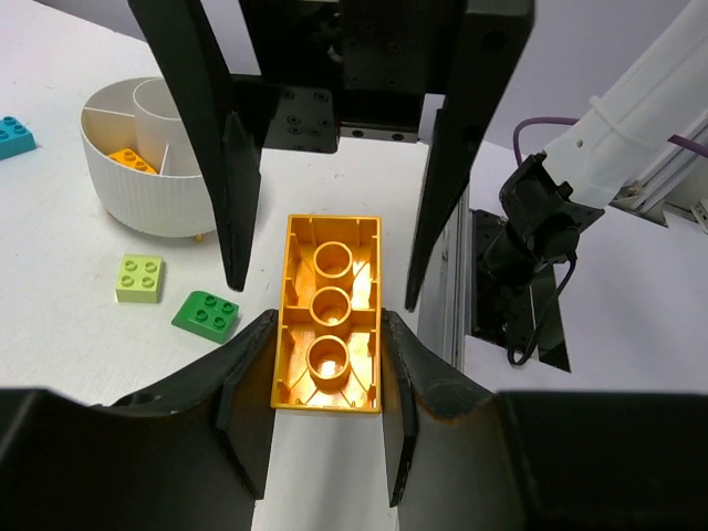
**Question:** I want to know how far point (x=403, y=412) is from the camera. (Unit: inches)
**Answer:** 2.9 inches

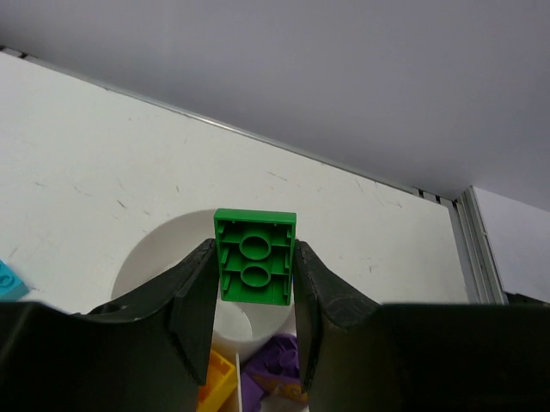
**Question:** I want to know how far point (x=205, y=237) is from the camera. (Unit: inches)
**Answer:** 10.9 inches

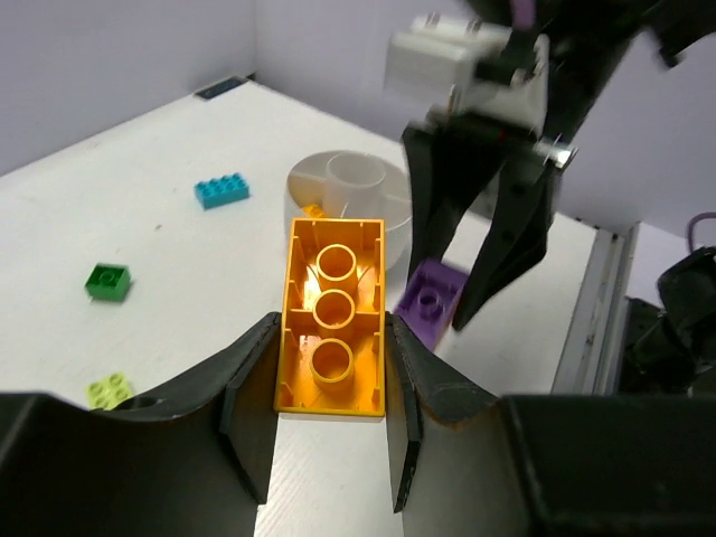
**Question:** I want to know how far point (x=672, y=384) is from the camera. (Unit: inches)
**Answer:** 18.0 inches

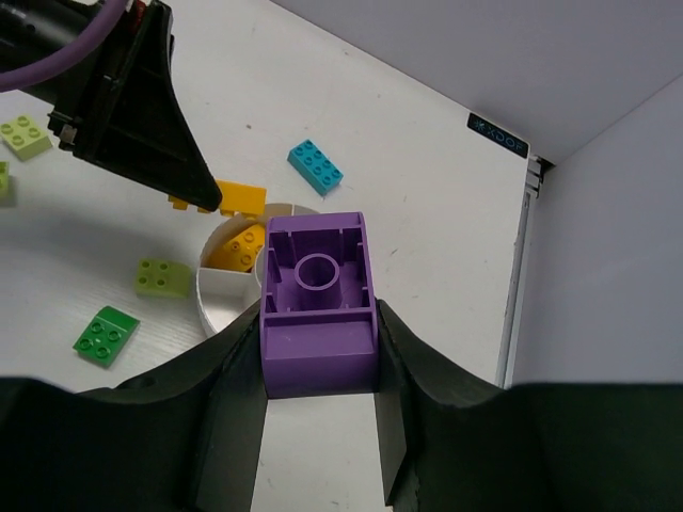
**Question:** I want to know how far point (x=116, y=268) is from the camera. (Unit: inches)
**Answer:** 16.0 inches

